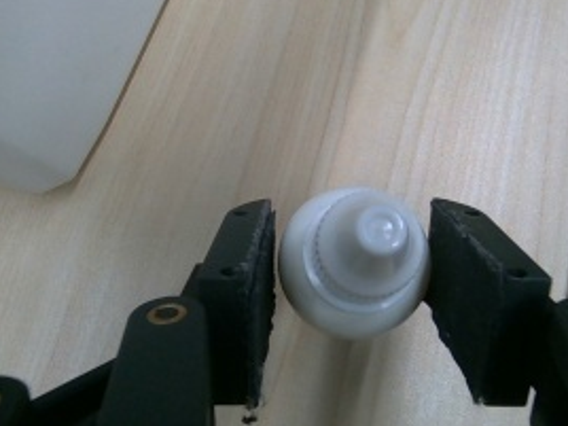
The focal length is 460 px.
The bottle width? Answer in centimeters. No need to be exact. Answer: 3 cm
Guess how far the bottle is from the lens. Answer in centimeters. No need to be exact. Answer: 8 cm
